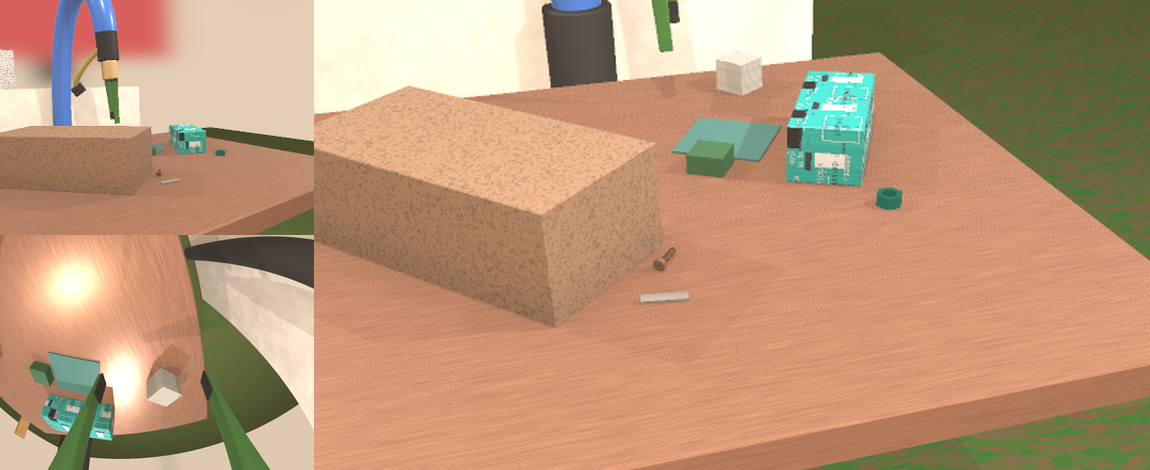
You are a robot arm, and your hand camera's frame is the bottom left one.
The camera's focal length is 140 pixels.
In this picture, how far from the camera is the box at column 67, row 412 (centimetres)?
20.7 centimetres
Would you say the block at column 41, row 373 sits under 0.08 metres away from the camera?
no
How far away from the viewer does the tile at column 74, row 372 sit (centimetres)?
18.8 centimetres
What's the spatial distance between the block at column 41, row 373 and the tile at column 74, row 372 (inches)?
2.2 inches
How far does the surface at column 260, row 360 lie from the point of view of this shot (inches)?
53.8 inches
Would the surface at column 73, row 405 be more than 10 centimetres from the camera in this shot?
yes
